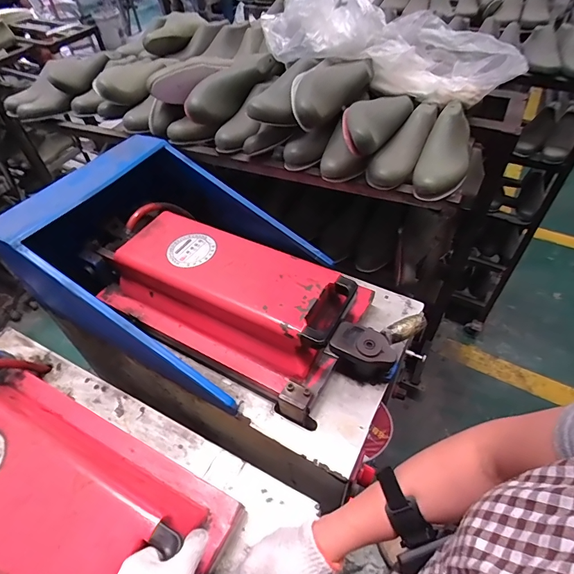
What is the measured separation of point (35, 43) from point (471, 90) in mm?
1767

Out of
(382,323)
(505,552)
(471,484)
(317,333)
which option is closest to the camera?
(505,552)

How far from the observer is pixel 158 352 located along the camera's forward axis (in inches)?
25.58

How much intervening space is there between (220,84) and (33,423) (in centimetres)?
72.4

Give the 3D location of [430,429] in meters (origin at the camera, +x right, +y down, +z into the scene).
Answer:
(0.556, 0.551, 1.490)

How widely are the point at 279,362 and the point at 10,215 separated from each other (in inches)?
21.74

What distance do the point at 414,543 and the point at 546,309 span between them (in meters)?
1.83

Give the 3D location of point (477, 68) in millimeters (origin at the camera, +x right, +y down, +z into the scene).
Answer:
(427, -490, 865)

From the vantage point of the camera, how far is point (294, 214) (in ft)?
3.68

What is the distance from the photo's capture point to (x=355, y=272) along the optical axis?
0.93 metres

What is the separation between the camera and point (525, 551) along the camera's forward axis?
0.25m

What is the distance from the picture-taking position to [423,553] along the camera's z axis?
1.360ft

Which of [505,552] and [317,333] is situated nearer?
[505,552]

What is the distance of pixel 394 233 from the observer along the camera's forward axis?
1.05m

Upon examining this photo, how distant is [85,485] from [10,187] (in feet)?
5.88

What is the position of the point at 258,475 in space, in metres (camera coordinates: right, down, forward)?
(-0.043, 0.290, 0.594)

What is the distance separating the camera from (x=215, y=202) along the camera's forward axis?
907 mm

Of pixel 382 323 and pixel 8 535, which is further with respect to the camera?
pixel 382 323

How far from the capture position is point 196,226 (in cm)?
80.8

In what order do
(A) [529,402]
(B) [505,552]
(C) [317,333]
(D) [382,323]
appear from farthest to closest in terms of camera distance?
(A) [529,402] > (D) [382,323] > (C) [317,333] > (B) [505,552]

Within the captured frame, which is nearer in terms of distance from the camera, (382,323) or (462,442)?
(462,442)

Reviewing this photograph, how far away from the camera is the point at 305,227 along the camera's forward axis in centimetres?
113.7

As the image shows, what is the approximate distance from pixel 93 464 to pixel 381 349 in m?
0.46
